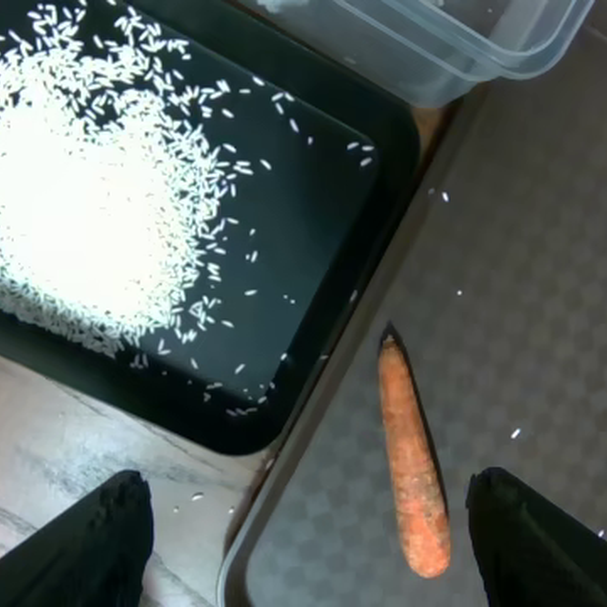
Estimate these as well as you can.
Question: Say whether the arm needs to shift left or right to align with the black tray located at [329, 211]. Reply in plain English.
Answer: With respect to the fingers, the black tray located at [329, 211] is located on the right.

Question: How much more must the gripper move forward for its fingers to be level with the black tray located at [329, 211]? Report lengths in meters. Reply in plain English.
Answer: Projected onto the approach axis, the distance from the fingertips to the black tray located at [329, 211] comes to 0.22 m.

